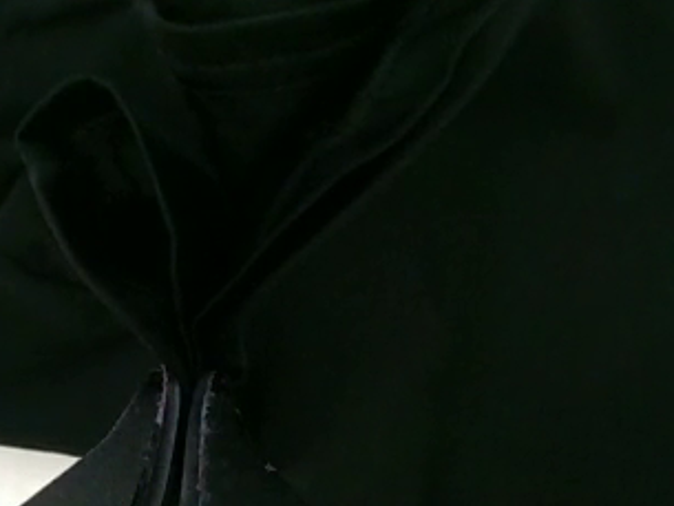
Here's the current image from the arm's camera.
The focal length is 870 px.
Tell me how far into the scene the t-shirt @ [449, 259] sits, measured from the camera. Measure in inches. No need to be exact.
Answer:
13 inches.
Can you tell if the spot at [440, 12] is closer to the camera than the spot at [420, 480]? Write 1 for yes and 0 for no.
Answer:
1
I need to know if the spot at [182, 374] is closer than 4 inches to the camera. Write 1 for yes and 0 for no.
Answer:
0
How far would I have to move to get from the spot at [182, 374] to the t-shirt @ [449, 259] in a straight line? Measure in inches. No need to be exact.
Answer:
8 inches.
